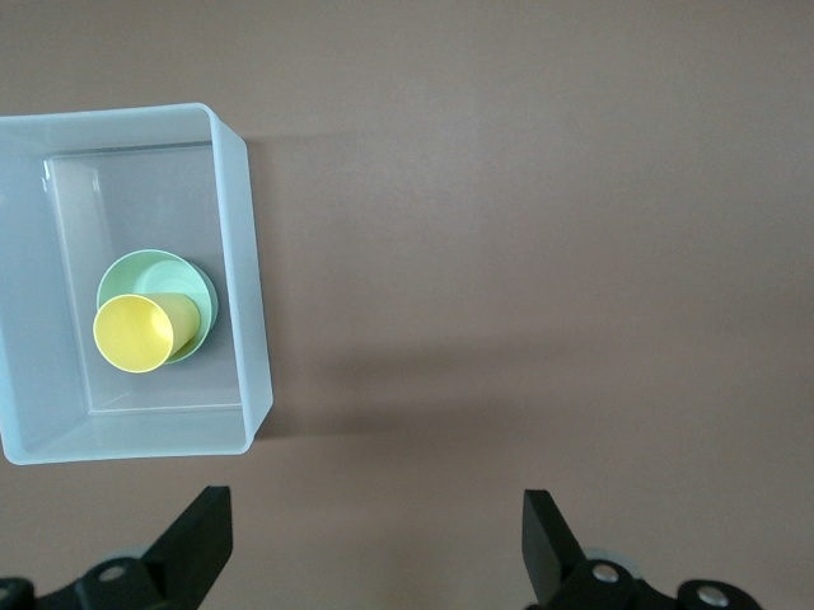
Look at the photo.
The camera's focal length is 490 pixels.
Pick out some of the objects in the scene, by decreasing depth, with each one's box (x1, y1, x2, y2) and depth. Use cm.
- mint green bowl: [97, 249, 219, 363], 54.9 cm
- light blue plastic bin: [0, 104, 272, 464], 53.5 cm
- yellow cup: [93, 294, 200, 374], 48.2 cm

